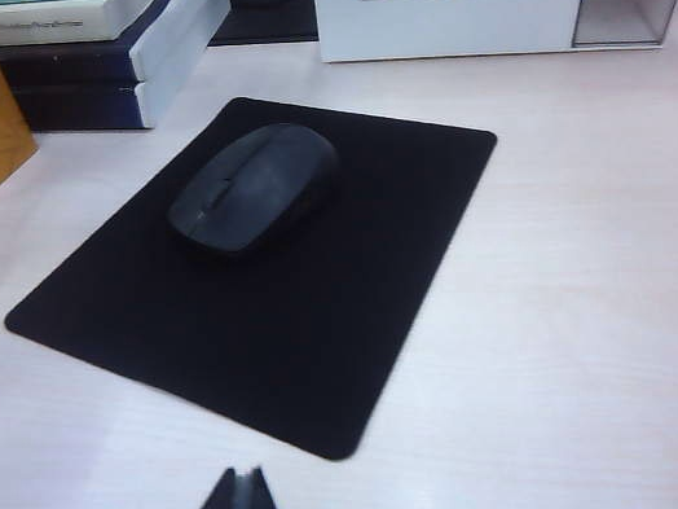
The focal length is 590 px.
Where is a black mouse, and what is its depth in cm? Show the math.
Position in the image: (277, 172)
Endpoints: (189, 240), (322, 137)
Size in the image = √((322 − 189)² + (240 − 137)²) = 168 px
True size ≈ 9.0 cm
Depth = focal length × true size / size in the image = 590 × 9.0 / 168 = 31.6 cm
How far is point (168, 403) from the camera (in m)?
0.238
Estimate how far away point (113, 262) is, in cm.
30.3
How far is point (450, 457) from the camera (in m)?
0.208
